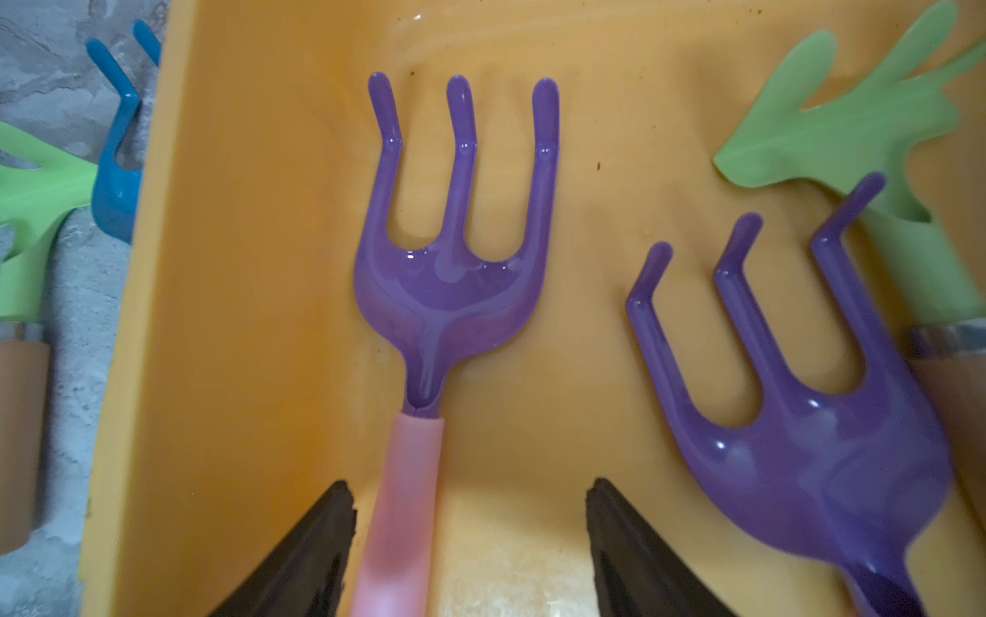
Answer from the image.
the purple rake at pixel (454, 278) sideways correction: 0.9 cm left
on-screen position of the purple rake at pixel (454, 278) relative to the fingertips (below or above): Above
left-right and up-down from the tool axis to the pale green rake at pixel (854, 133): 12.2 cm right; 8.4 cm up
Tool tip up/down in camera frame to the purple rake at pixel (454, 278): Up
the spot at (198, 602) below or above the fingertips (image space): Below
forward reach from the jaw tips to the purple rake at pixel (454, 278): 4.8 cm
